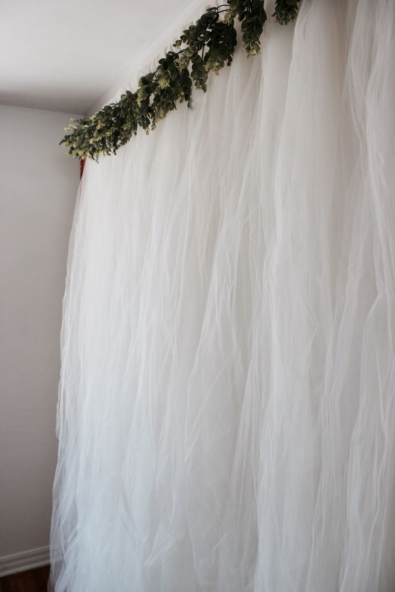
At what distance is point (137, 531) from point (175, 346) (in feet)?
2.39

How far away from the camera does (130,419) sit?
200 centimetres

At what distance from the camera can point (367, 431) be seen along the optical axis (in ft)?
3.32

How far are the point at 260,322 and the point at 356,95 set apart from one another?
58 centimetres

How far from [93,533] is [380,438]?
1641mm

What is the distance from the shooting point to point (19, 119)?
3.02 metres

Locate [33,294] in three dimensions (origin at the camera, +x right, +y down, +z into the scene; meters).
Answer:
(-1.00, -0.01, 3.08)

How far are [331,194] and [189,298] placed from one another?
2.14 ft

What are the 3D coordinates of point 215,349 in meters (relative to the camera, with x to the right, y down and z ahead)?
(0.05, 0.15, 1.45)

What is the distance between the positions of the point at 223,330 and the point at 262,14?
0.83 meters

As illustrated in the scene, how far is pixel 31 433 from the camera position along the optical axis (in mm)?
3064

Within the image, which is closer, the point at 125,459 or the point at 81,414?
the point at 125,459

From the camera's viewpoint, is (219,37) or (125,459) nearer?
(219,37)

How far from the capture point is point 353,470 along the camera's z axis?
3.38 feet

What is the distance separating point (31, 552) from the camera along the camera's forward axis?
10.00ft

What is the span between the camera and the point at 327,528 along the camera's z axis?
3.59ft

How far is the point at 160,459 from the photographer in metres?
1.70

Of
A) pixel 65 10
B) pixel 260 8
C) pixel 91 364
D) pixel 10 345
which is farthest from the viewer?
pixel 10 345

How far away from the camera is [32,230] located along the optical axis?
3.07 m

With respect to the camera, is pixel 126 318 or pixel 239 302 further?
pixel 126 318

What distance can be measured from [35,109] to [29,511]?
2425 mm

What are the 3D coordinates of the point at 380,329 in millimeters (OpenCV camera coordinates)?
(360, 66, 997)

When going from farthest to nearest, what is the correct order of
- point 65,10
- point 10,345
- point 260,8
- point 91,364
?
point 10,345 → point 91,364 → point 65,10 → point 260,8
